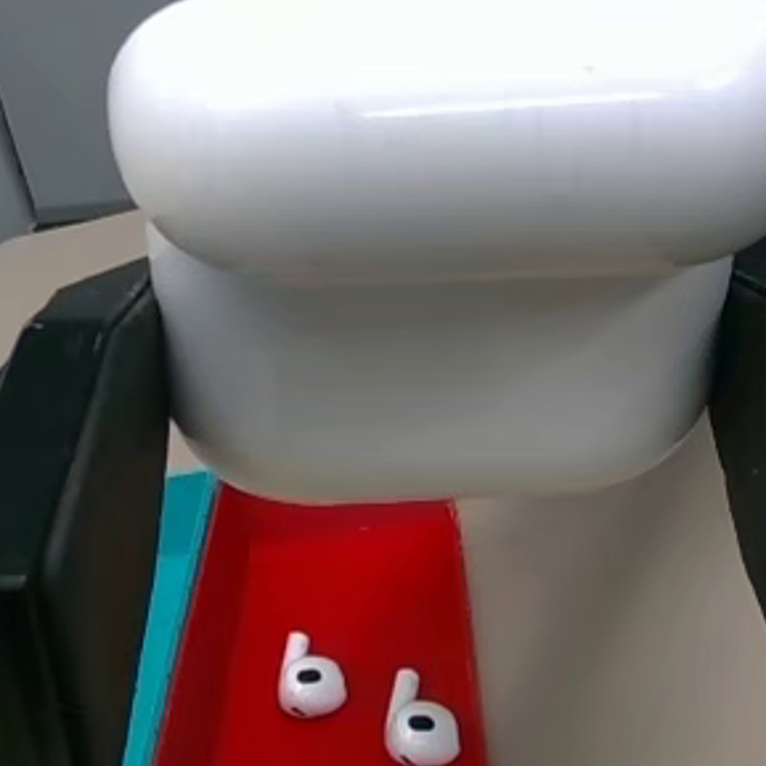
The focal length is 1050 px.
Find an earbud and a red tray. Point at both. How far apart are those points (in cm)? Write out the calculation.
Earbud: at (420, 724), depth ≈ 24.6 cm
Red tray: at (367, 579), depth ≈ 30.3 cm
Gap across the image ≈ 2.0 cm
Depth gap = 30.3 - 24.6 = 5.7 cm
Total distance = sqrt(gap across the image^2 + depth gap^2) = sqrt(2.0^2 + 5.7^2) = 6.0 cm
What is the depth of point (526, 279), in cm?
8.4
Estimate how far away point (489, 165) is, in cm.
7.1
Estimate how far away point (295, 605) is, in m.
0.300
